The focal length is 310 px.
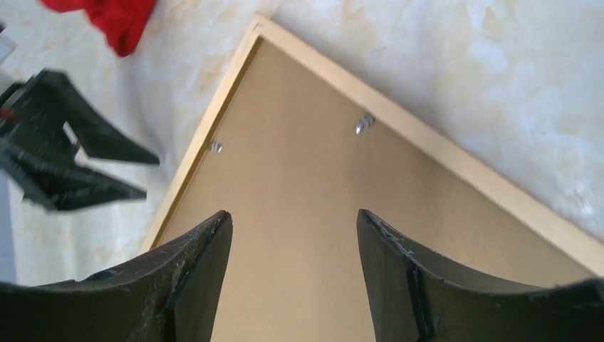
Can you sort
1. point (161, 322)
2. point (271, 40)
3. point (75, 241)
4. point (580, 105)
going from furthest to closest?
point (75, 241) → point (271, 40) → point (580, 105) → point (161, 322)

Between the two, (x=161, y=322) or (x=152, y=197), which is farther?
(x=152, y=197)

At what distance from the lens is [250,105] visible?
288 millimetres

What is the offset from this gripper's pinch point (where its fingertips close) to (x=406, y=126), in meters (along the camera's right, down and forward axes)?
(0.073, -0.052, 0.056)

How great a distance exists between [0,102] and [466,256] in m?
0.374

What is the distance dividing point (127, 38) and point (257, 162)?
0.767ft

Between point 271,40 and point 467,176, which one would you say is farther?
point 271,40

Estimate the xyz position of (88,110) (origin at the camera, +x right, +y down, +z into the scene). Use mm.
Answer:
(-209, -62, 298)

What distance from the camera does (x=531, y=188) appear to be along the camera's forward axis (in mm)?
187

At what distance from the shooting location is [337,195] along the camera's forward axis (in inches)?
9.92

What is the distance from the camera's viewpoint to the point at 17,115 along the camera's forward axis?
246 mm

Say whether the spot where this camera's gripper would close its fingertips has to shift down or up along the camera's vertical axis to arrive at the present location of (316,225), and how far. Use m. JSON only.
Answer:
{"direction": "down", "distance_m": 0.024}

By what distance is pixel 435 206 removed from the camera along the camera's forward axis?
215mm

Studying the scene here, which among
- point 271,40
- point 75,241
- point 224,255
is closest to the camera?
point 224,255

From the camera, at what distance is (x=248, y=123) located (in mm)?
291

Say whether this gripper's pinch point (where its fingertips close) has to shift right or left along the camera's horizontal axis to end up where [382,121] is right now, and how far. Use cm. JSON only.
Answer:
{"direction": "right", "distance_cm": 5.9}

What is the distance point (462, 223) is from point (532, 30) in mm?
126

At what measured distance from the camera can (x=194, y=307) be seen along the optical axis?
9.6 centimetres

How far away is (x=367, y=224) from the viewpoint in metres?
0.127

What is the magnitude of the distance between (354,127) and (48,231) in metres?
0.563

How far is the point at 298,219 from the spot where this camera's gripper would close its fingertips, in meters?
0.124

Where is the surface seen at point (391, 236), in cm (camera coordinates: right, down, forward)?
(3.1, 2.2, 10.8)

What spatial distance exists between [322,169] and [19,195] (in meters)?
0.632

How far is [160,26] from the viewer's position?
35.1 cm

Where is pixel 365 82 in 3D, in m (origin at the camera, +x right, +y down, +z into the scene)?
(0.049, -0.070, 0.236)

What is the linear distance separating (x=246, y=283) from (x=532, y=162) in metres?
0.253

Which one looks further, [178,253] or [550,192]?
[550,192]
